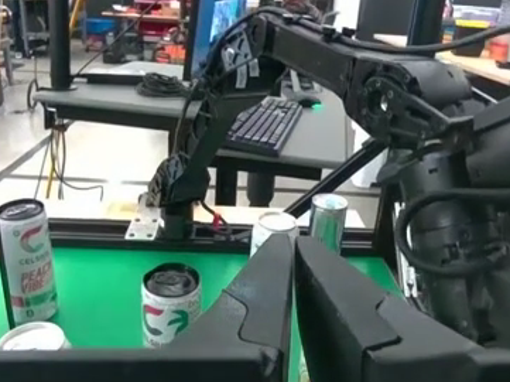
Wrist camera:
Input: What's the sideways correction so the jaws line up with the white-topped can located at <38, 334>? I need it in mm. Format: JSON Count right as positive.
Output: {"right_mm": -200}
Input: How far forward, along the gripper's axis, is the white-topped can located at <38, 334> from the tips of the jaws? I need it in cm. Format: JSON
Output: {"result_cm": 23.4}
